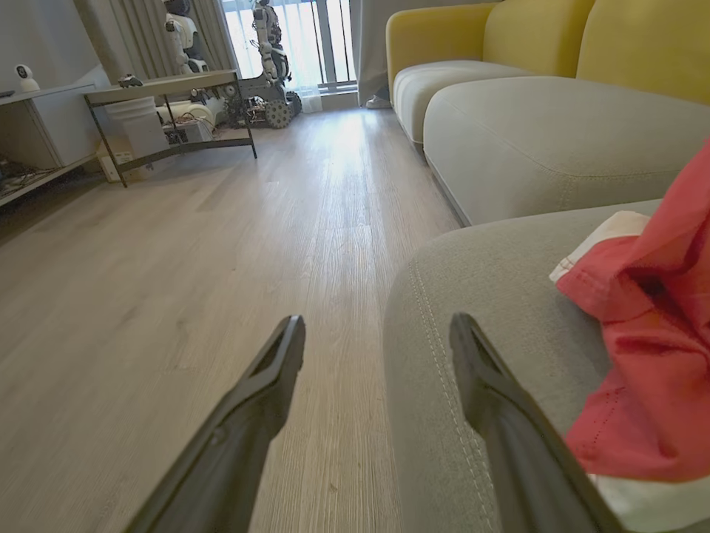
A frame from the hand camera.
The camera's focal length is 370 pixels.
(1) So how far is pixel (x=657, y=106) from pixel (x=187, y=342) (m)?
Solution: 1.152 metres.
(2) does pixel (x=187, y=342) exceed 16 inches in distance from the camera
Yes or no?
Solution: Yes.
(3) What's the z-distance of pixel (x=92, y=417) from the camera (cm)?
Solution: 70.6 centimetres.
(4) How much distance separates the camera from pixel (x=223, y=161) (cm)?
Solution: 224.1 centimetres.
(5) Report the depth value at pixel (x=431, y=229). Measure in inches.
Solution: 46.1 inches.
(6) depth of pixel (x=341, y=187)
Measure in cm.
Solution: 159.5 centimetres.
